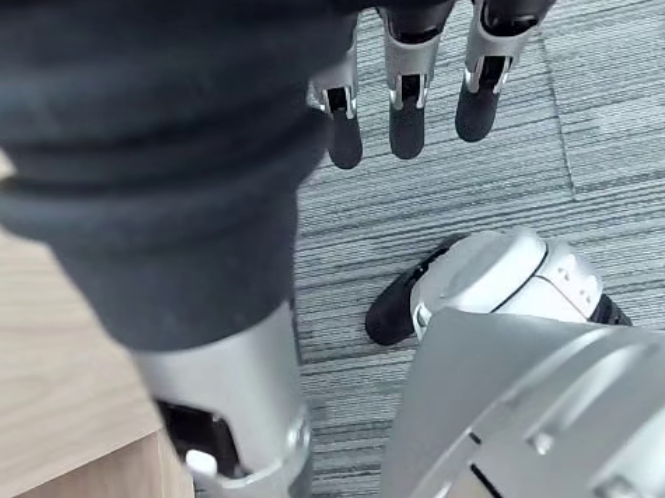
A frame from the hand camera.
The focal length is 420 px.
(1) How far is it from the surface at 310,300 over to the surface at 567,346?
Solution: 50 centimeters.
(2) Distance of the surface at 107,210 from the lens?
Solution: 5 centimeters.
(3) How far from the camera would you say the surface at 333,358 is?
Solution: 59 centimeters.
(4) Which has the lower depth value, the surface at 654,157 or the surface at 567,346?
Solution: The surface at 567,346.
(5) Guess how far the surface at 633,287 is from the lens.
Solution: 52 centimeters.
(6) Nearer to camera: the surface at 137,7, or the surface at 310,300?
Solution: The surface at 137,7.
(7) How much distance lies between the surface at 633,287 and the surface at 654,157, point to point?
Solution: 17 centimeters.
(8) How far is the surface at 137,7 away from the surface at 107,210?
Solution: 2 centimeters.
